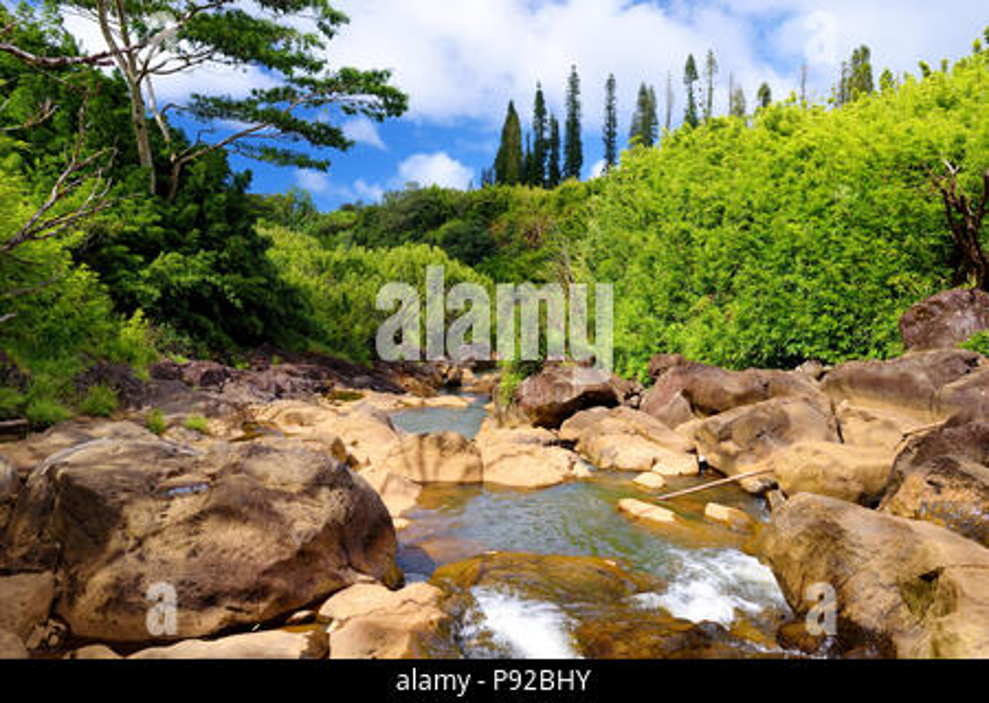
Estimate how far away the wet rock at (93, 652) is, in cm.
391.2
